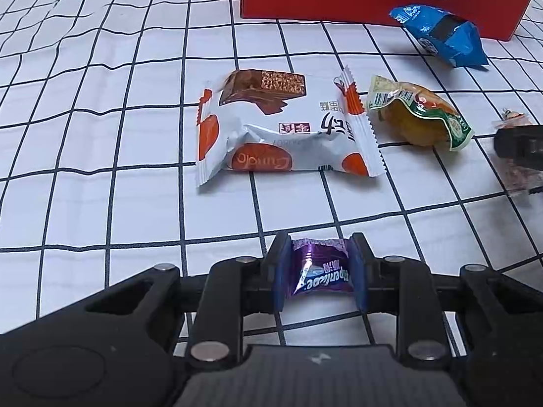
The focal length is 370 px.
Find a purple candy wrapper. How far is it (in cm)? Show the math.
Location: (319, 264)
Endpoints: (317, 240), (320, 290)
Size in the image = √((320 − 317)² + (290 − 240)²) = 50 px
True size ≈ 1.9 cm
Depth = focal length × true size ÷ size in the image = 370 × 1.9 ÷ 50 = 14.1 cm
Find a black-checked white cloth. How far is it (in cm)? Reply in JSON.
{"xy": [71, 59], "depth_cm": 22.7}
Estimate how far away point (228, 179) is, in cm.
18.5
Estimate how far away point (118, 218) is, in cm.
15.9
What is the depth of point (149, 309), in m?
0.070
